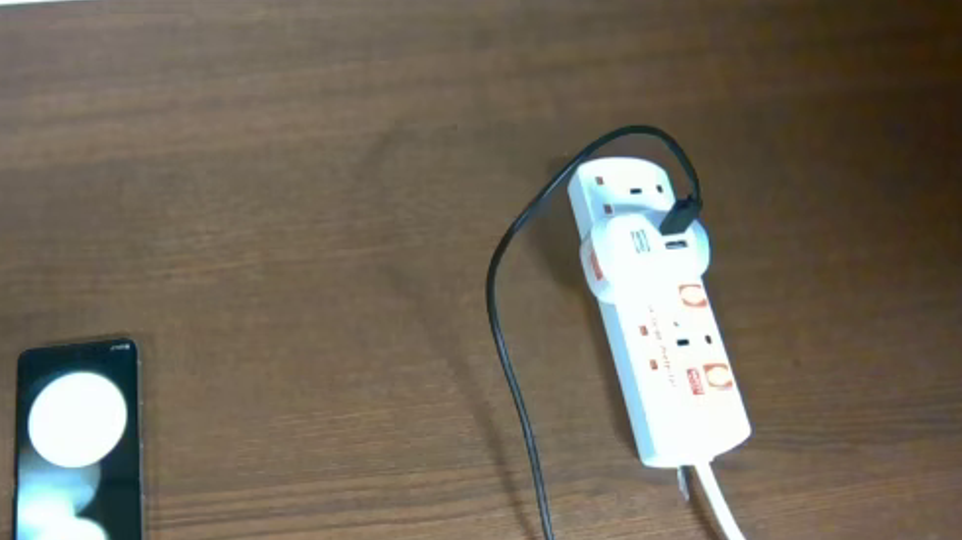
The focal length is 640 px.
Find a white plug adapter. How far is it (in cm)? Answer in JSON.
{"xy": [644, 264], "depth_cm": 37.5}
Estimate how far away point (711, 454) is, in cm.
38.1
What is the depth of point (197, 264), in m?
0.423
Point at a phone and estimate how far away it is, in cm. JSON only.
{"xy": [77, 387], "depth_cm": 38.3}
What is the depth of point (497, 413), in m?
0.401
